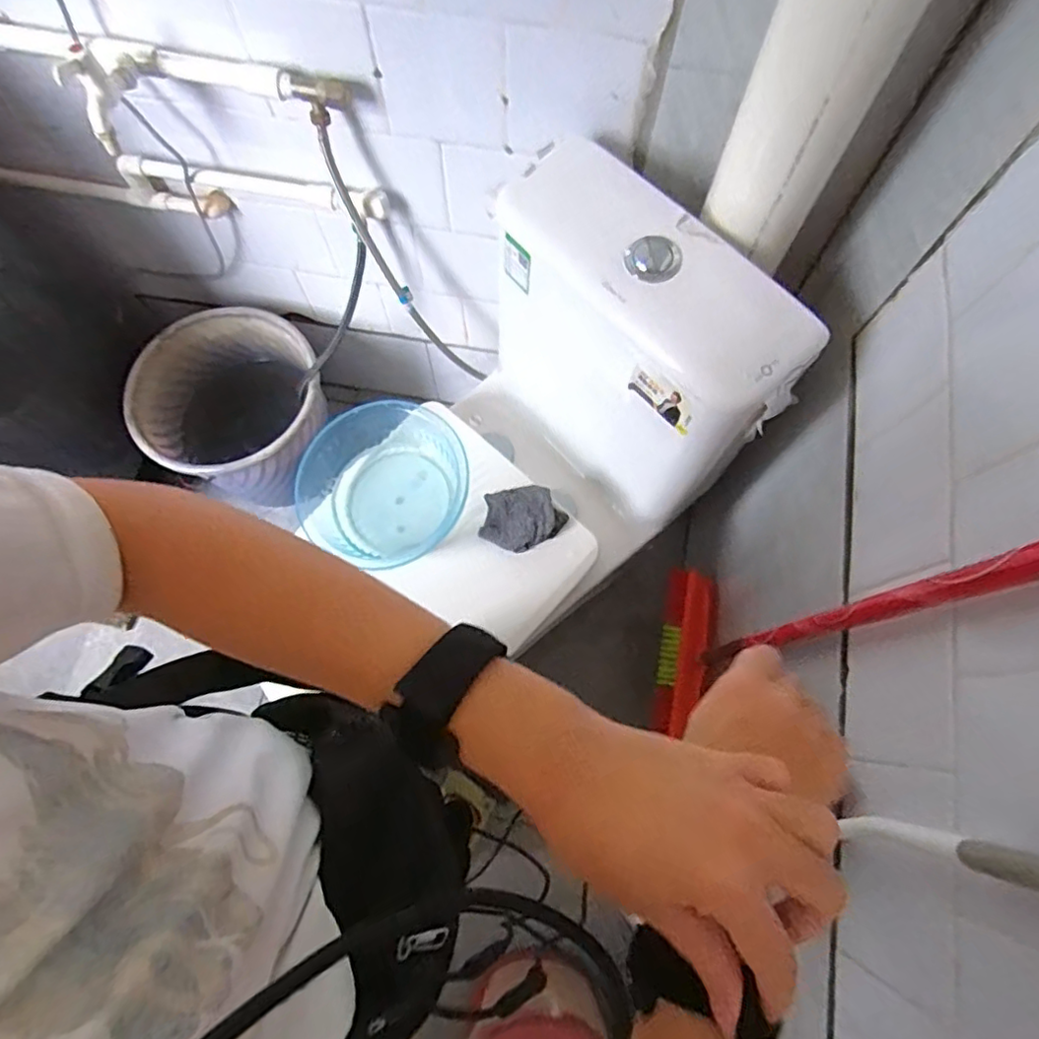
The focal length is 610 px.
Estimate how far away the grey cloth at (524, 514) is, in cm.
86.1
